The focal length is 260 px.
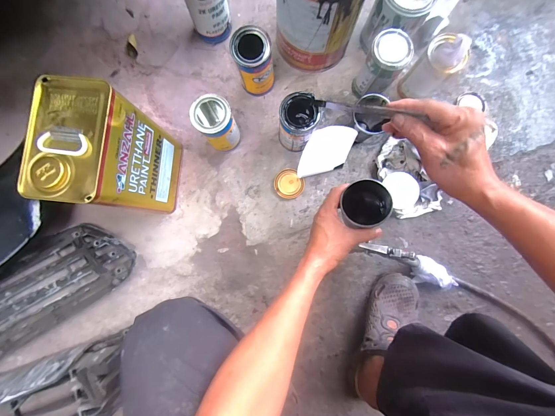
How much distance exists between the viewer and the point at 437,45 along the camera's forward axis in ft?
1.512

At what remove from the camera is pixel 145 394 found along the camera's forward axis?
29.6 cm

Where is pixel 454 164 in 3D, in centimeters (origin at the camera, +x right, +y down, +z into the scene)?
(19.4, -4.7, 28.7)

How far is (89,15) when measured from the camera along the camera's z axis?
603 mm

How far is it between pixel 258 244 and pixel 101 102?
0.374 metres

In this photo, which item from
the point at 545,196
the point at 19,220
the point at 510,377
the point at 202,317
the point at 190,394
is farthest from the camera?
the point at 545,196

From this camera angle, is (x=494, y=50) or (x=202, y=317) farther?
(x=494, y=50)

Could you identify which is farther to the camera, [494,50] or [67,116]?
[494,50]

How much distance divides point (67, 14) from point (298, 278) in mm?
781

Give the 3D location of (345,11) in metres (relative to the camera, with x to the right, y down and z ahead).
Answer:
(0.113, -0.326, 0.435)

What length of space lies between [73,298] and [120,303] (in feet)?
0.287

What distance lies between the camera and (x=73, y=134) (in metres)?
0.348

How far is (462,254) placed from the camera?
59.1 cm

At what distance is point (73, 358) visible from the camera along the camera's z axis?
49.4 centimetres

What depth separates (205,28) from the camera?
554 millimetres

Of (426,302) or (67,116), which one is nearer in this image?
(67,116)

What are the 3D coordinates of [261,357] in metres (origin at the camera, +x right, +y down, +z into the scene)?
(-0.018, 0.175, 0.306)

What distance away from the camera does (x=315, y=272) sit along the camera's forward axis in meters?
0.388

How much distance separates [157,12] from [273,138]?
398 millimetres

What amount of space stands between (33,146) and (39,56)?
43.9 centimetres

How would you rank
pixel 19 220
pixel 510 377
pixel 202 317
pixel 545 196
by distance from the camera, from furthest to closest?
pixel 545 196, pixel 19 220, pixel 202 317, pixel 510 377

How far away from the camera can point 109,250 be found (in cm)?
54.5

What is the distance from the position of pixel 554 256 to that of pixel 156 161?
557mm
